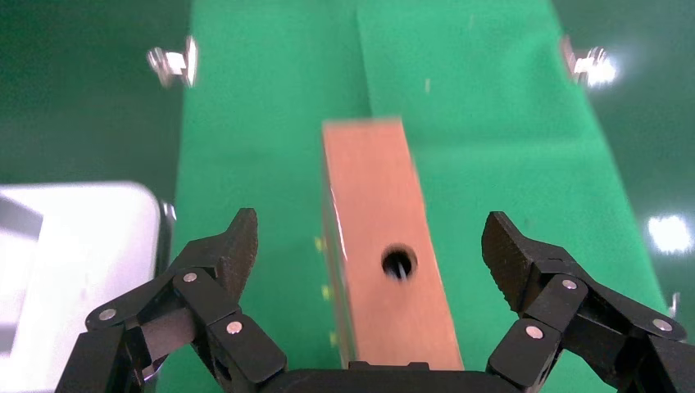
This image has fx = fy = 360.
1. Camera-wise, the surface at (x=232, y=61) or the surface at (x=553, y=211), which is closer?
the surface at (x=553, y=211)
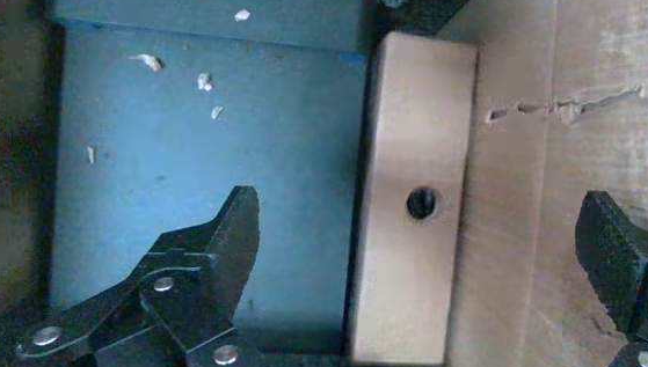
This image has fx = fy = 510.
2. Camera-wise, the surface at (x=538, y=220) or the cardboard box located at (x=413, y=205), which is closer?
the surface at (x=538, y=220)
